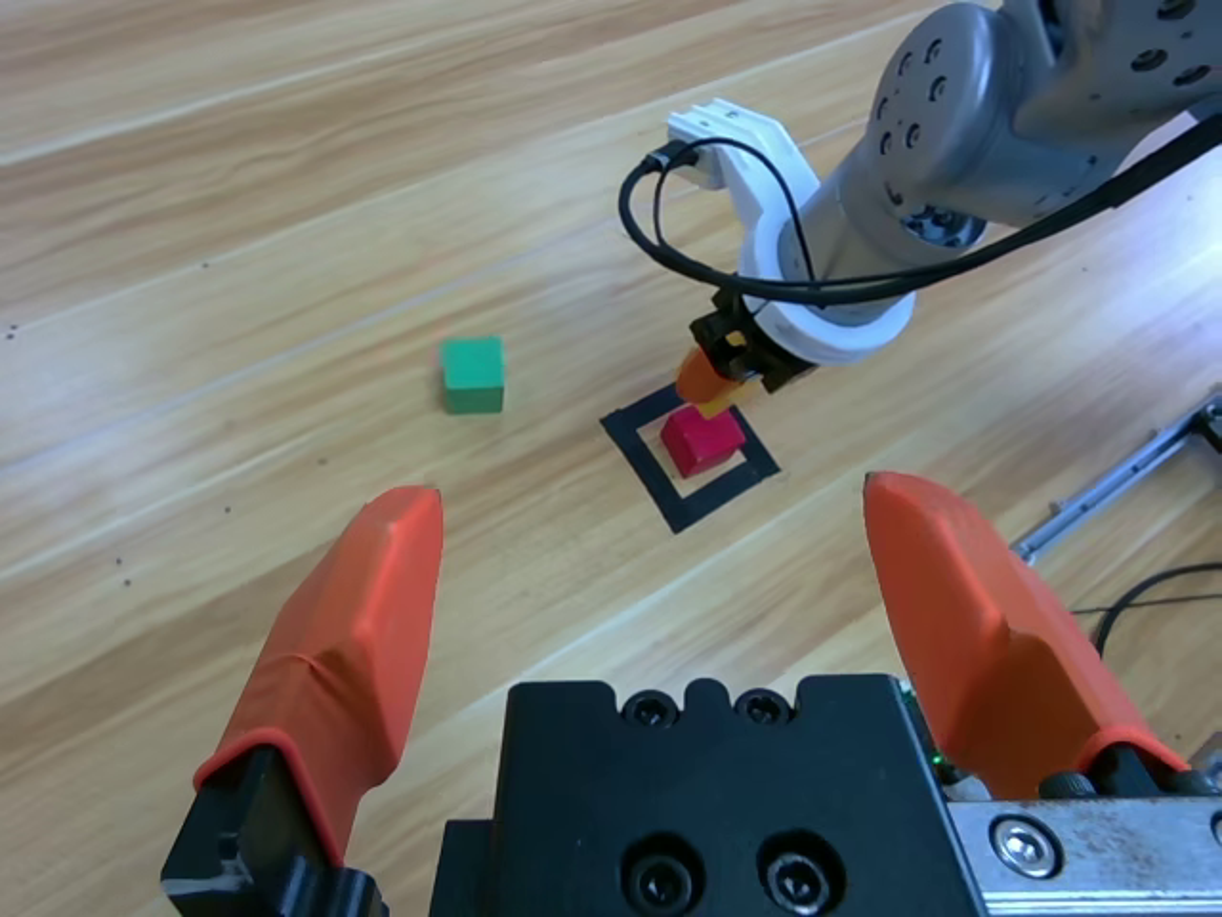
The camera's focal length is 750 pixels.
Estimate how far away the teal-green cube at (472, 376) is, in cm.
53.7
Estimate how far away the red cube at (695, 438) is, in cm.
54.0
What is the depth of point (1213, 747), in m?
0.537
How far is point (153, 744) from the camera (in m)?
0.437
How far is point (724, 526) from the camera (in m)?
0.549
